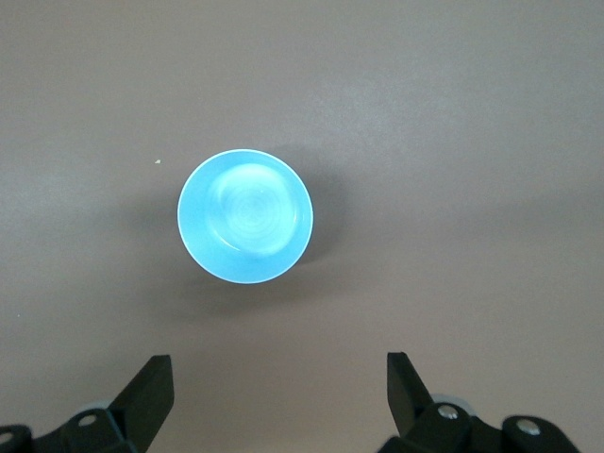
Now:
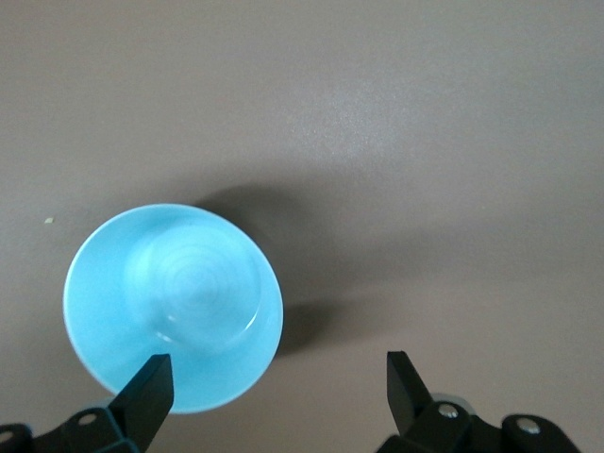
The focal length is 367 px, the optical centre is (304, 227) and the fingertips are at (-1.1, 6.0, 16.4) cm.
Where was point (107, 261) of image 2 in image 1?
[200, 186]
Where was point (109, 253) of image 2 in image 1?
[203, 181]
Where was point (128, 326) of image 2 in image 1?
[207, 231]
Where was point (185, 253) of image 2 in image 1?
[248, 187]
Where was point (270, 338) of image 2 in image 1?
[295, 252]
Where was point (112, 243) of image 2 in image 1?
[206, 176]
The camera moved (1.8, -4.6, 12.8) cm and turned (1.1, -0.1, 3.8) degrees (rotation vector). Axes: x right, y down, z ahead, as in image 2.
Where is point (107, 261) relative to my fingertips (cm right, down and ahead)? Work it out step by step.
Same point in image 1: (200, 186)
Lens distortion: small
Without the rotation = (200, 186) rotated by (-1.1, 0.1, -3.8) degrees = (199, 200)
Parallax in x = 199 − 107 = 92 px
Pixels from centre = 199 − 304 = -105 px
Depth = (focal length × move right − pixels from centre × move ahead) / parallax = (367 × 1.8 − (-105) × 12.8) / 92 = (660.6 − (-1344)) / 92 = 2004.6 / 92 = 21.8 cm
Right of the camera ≈ -11.9 cm
Down from the camera ≈ 2.0 cm
Offset = (right, down, depth) − fingertips = (-11.9, 2.0, 21.8) − (-1.1, 6.0, 16.4) = (-10.8, -4.0, 5.4) cm
Would the fingertips close on that exact spot? no
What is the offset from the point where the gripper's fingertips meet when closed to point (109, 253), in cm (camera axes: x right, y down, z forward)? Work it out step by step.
Same point in image 1: (203, 181)
Lens distortion: small
Without the rotation = (203, 181) rotated by (-1.1, 0.1, -3.8) degrees = (201, 195)
Parallax in x = 201 − 109 = 92 px
Pixels from centre = 201 − 304 = -103 px
Depth = (focal length × move right − pixels from centre × move ahead) / parallax = (367 × 1.8 − (-103) × 12.8) / 92 = (660.6 − (-1318.4)) / 92 = 1979 / 92 = 21.5 cm
Right of the camera = (x − centre x) × depth / focal length = (109 − 304) × 21.5 / 367 = -11.4 cm
Down from the camera = (y − centre y) × depth / focal length = (253 − 227) × 21.5 / 367 = 1.5 cm
Offset = (right, down, depth) − fingertips = (-11.4, 1.5, 21.5) − (-1.1, 6.0, 16.4) = (-10.3, -4.5, 5.1) cm
Would the fingertips close on that exact spot? no
